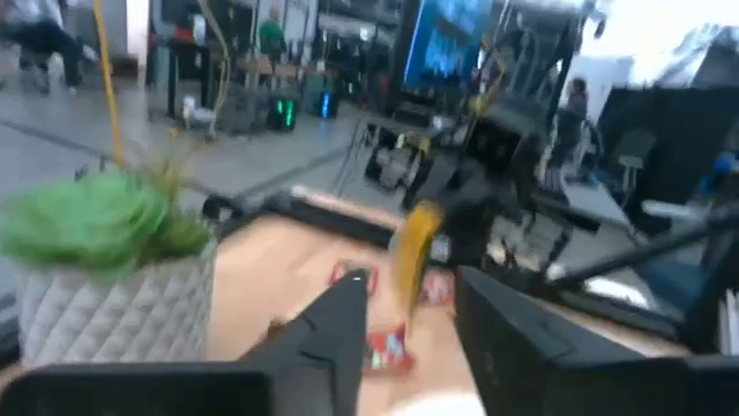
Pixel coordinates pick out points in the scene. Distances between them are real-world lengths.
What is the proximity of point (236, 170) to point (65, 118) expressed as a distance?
1.851 meters

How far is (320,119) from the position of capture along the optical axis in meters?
5.414

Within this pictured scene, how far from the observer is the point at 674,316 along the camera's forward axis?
2.002 ft

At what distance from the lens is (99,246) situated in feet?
0.781

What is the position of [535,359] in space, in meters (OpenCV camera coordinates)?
(0.028, 0.025, 0.063)

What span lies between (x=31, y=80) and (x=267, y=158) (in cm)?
257.9

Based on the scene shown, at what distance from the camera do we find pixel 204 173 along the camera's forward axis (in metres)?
3.062

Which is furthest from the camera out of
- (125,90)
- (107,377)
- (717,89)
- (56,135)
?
(125,90)

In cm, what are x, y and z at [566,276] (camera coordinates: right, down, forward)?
(30.8, 10.3, 59.0)

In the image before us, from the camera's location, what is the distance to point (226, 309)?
1.387ft

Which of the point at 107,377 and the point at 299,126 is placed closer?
the point at 107,377

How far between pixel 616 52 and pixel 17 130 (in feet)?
19.751

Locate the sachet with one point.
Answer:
(413,249)

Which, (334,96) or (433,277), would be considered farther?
(334,96)

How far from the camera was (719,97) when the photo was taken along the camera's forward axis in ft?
11.711

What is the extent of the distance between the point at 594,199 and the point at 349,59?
4.595m

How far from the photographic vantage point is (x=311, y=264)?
0.555 meters

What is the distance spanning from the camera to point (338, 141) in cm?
494.1
